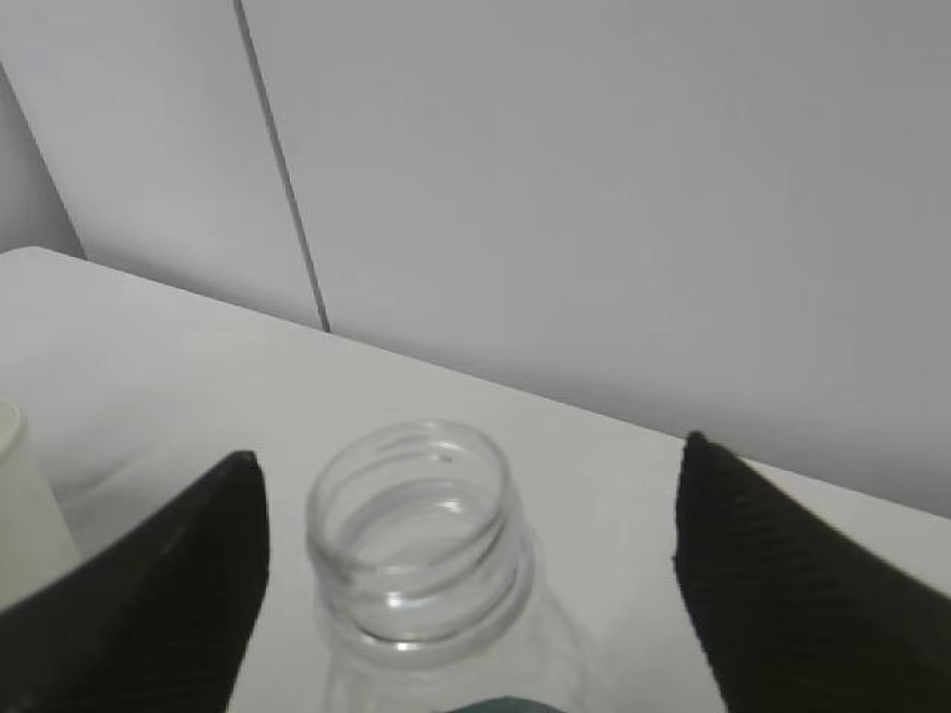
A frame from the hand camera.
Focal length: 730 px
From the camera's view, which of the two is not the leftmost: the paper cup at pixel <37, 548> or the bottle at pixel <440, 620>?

The bottle

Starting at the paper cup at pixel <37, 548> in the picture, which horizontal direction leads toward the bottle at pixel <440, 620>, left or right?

Right

